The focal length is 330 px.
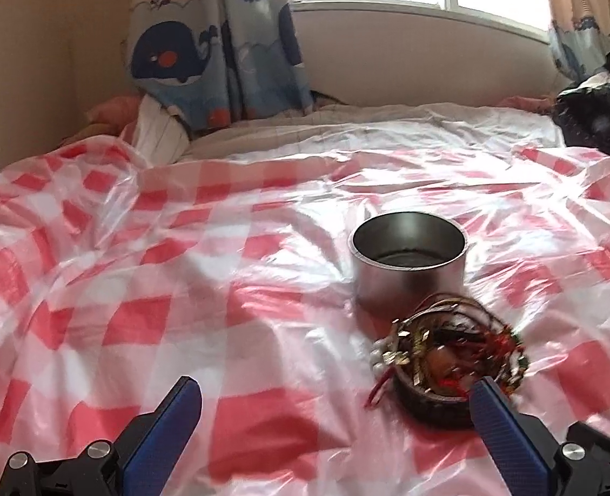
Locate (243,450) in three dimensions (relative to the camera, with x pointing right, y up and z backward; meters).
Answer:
(-0.033, -0.101, -0.144)

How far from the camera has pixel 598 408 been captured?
13.1 centimetres

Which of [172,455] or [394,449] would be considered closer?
[172,455]

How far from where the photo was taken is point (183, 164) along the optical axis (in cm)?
56.2

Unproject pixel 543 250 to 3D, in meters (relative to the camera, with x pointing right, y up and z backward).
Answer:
(0.237, 0.004, -0.273)

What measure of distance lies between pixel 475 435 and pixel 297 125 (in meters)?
0.86

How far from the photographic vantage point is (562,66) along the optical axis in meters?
0.87

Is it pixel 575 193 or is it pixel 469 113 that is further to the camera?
pixel 469 113

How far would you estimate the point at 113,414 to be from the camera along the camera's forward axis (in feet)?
0.56

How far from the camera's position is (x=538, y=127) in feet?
2.63

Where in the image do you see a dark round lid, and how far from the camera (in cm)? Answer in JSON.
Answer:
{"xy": [436, 410], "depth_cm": 15.8}

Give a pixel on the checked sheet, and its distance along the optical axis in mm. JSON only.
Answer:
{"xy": [119, 271], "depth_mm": 312}

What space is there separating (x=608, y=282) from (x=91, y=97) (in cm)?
141.1

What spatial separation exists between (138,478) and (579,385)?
242 mm

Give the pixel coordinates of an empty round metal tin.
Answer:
[409, 264]

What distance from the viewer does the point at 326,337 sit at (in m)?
0.21

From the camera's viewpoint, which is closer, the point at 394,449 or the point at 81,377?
the point at 394,449

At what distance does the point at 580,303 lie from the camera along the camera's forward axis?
20.3cm

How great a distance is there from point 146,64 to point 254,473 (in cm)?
103.3

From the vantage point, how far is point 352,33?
0.96 meters
